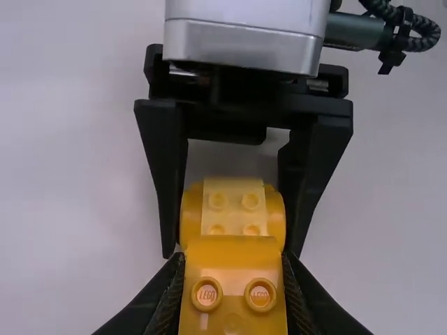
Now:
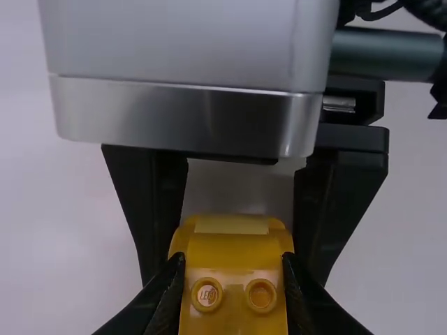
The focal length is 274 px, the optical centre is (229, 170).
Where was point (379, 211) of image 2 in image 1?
[341, 189]
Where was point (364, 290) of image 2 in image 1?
[331, 249]
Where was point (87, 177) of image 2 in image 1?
[88, 164]
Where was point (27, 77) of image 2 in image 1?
[22, 76]
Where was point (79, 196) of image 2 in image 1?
[81, 180]
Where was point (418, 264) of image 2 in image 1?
[372, 228]
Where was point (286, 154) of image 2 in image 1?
moved
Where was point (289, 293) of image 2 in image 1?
on the gripper
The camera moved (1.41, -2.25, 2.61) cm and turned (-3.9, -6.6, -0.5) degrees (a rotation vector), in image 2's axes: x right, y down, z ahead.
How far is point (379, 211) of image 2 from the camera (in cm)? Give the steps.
Match in image 1: (341, 189)
Lens distortion: small
Corrected for the turn = (341, 189) rotated by (3.9, 6.6, 0.5) degrees = (379, 172)
Parallax in y = 172 - 211 = -39 px
Pixels from centre = 172 - 170 = 2 px
Depth = (focal length * move down - pixels from centre * move ahead) / parallax = (274 * (-2.25) - 2 * 2.61) / (-39) = (-616.5 - 5.22) / (-39) = -621.72 / (-39) = 15.9 cm
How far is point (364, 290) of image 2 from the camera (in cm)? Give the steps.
Match in image 1: (331, 249)
Lens distortion: small
Corrected for the turn = (331, 249) rotated by (3.9, 6.6, 0.5) degrees = (366, 234)
Parallax in y = 234 - 290 = -56 px
Pixels from centre = 234 - 170 = 64 px
Depth = (focal length * move down - pixels from centre * move ahead) / parallax = (274 * (-2.25) - 64 * 2.61) / (-56) = (-616.5 - 167.04) / (-56) = -783.54 / (-56) = 14.0 cm
